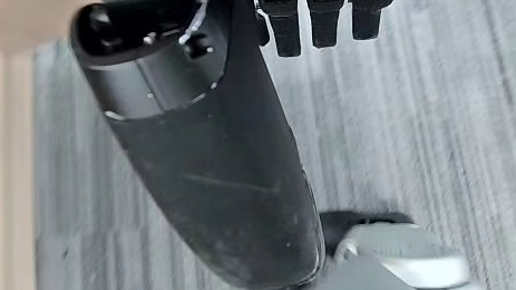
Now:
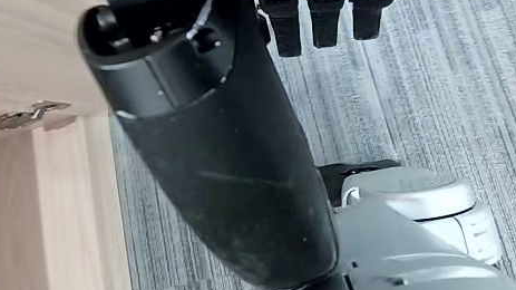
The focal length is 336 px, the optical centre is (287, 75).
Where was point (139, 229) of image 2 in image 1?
[50, 174]
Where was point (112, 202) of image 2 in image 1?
[23, 144]
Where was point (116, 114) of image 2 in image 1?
on the gripper
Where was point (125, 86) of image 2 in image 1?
on the gripper
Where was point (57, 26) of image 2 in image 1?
out of view
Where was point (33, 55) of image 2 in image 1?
out of view
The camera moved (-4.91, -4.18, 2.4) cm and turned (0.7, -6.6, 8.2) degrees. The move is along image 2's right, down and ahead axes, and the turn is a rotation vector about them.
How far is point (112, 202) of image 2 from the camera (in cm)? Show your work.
In image 1: (23, 144)
Lens distortion: small
Corrected for the turn = (23, 144) rotated by (-0.7, 6.6, -8.2) degrees = (91, 175)
Disparity in y = 175 - 202 = -27 px
Pixels from centre = 175 - 75 = 100 px
Depth = (focal length × move down - pixels from centre × move ahead) / disparity = (336 × (-4.18) - 100 × 2.4) / (-27) = (-1404.48 - 240) / (-27) = -1644.48 / (-27) = 60.9 cm
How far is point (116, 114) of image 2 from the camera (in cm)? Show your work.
In image 1: it moves with the camera, so can't triangulate
Depth ≈ 6.9 cm
